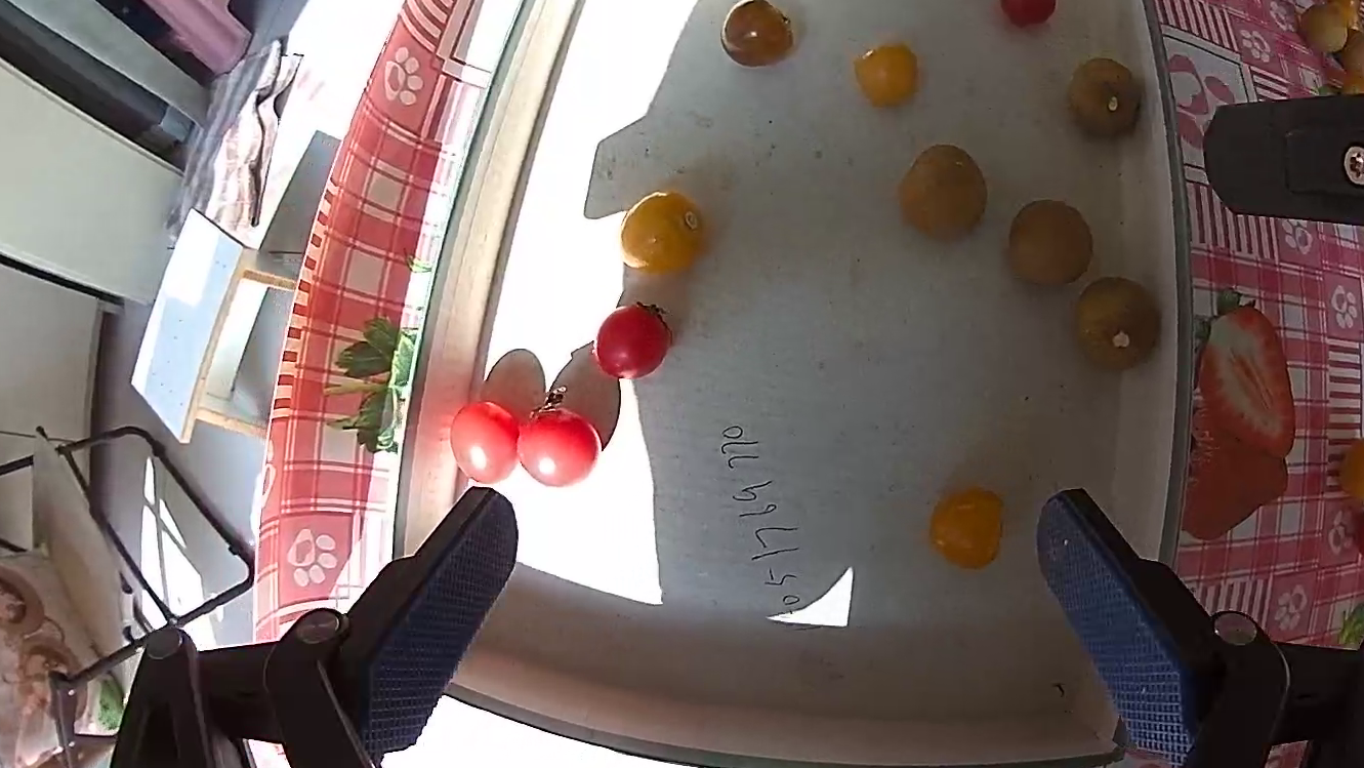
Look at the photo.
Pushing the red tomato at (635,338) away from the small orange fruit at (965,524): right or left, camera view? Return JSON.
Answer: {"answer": "left"}
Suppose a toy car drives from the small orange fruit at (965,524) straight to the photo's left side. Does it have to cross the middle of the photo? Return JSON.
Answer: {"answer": "yes"}
